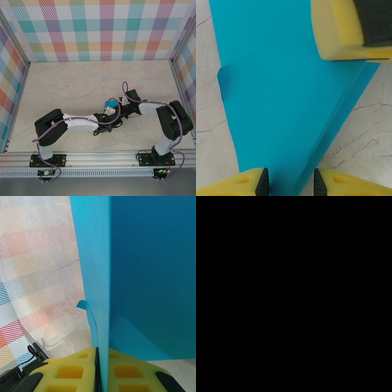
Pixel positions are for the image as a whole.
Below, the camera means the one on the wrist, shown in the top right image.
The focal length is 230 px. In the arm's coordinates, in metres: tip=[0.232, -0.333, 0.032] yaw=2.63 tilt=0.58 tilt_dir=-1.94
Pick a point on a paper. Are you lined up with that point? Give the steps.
Paper: at (274, 82)
Going straight down, the gripper lands at: (292, 177)
Gap right in the image: about -0.007 m
Gap up in the image: about 0.042 m
Image right, in the arm's axes = (cos(yaw), sin(yaw)) = (cos(2.63), sin(2.63)) = (-0.872, 0.490)
Image up, in the arm's axes = (-sin(yaw), cos(yaw)) = (-0.490, -0.872)
Move = gap right * image right + gap up * image up = -0.007 * (-0.872, 0.490) + 0.042 * (-0.490, -0.872) = (-0.014, -0.040) m
Goal = tip + move = (0.232, -0.333) + (-0.014, -0.040) = (0.218, -0.373) m
Distance to move = sqrt((-0.014)^2 + (-0.040)^2) = 0.042 m
Lined up (within 0.02 m)? 0.042 >= 0.02, so no
